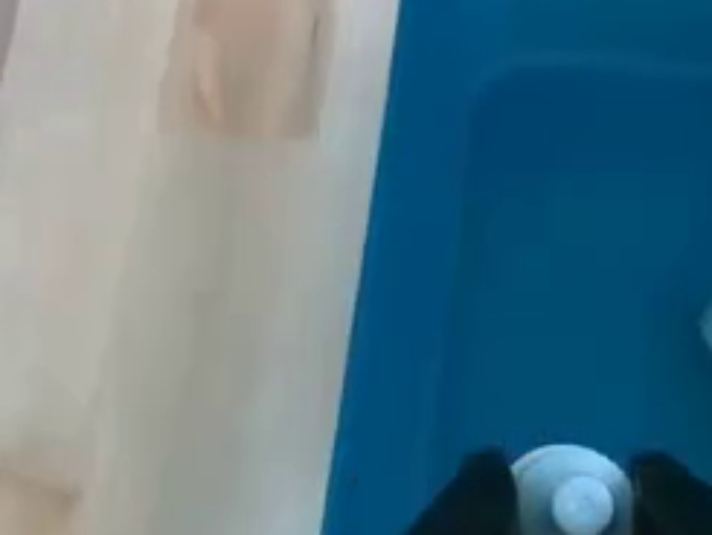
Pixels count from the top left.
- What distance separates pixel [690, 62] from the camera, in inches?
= 9.4
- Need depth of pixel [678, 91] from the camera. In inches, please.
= 9.4
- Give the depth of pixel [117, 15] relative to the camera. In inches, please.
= 10.8
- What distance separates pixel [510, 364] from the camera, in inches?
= 8.8
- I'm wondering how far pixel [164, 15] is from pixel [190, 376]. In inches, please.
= 4.0
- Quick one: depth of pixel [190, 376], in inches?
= 9.3
